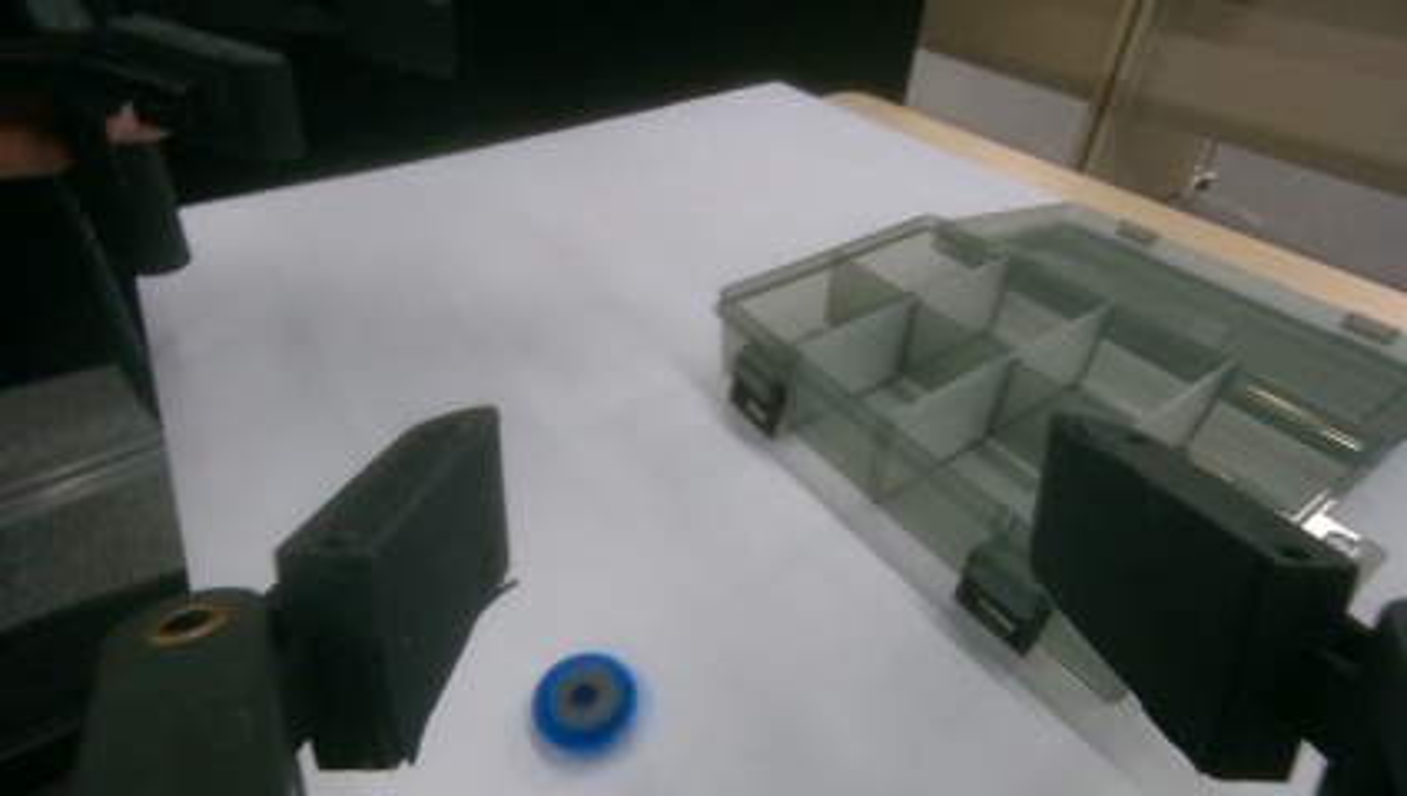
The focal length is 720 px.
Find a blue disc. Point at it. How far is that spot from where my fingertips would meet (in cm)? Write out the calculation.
Where the fingertips would meet: at (759, 440), depth ≈ 11.2 cm
Blue disc: at (582, 694), depth ≈ 20.1 cm
Ahead = object depth - fingertip depth = 20.1 - 11.2 = 8.9 cm
Right of the fingertips ≈ -4.2 cm
Down from the fingertips ≈ 7.7 cm
Distance = sqrt(ahead^2 + right^2 + down^2) = sqrt(8.9^2 + (-4.2)^2 + 7.7^2) = 12.5 cm
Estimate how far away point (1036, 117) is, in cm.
207.9
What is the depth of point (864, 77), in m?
1.258
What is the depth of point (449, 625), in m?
0.074
